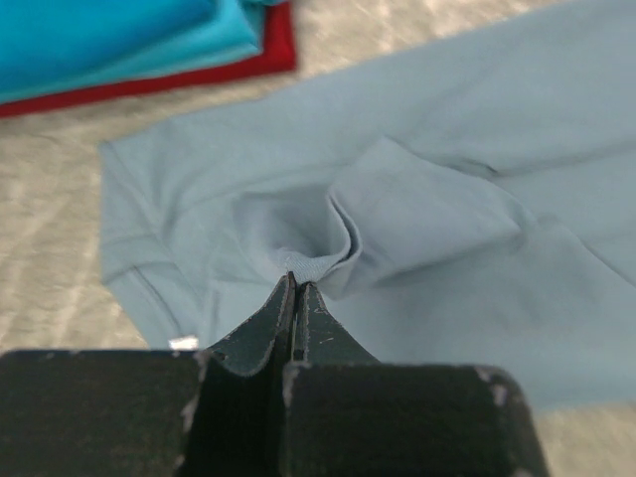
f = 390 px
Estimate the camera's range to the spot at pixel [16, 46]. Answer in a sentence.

The spot at pixel [16, 46] sits 209mm from the camera.

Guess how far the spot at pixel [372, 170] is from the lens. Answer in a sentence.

The depth of the spot at pixel [372, 170] is 269mm.

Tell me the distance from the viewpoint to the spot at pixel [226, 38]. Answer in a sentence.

The image puts the spot at pixel [226, 38] at a depth of 223mm.

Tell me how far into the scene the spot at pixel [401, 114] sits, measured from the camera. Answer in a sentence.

The spot at pixel [401, 114] has a depth from the camera of 269mm.

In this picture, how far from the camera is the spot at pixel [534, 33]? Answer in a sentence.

Looking through the camera, the spot at pixel [534, 33] is about 258mm away.

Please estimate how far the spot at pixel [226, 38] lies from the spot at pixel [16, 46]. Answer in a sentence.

distance from the spot at pixel [226, 38] to the spot at pixel [16, 46] is roughly 112mm

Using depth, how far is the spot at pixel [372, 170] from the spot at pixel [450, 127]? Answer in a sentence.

As the crow flies, the spot at pixel [372, 170] to the spot at pixel [450, 127] is 61mm.

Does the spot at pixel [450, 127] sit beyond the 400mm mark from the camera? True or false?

false

